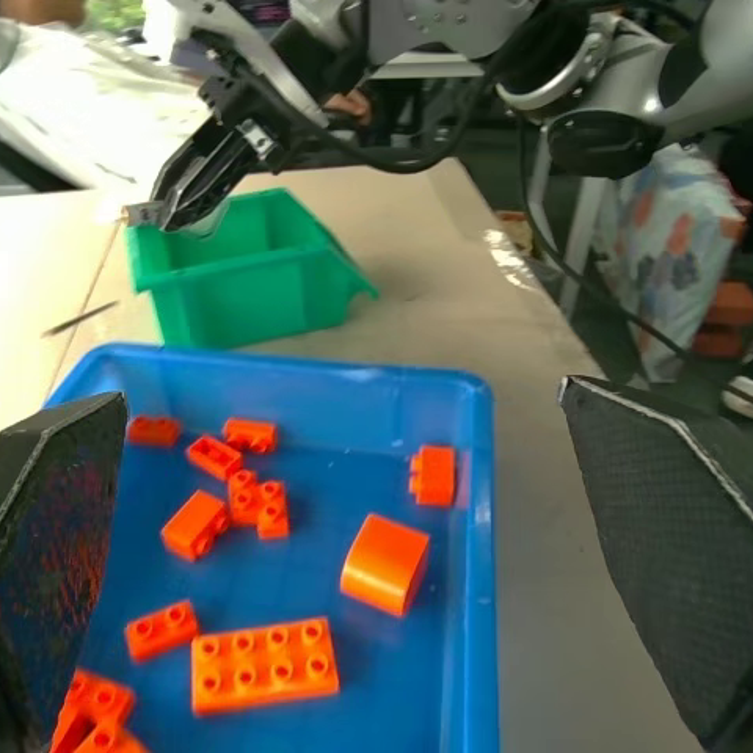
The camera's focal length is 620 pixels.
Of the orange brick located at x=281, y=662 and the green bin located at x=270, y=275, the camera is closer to the orange brick.
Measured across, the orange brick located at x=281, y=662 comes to 3 centimeters.
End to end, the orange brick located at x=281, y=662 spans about 6 centimeters.
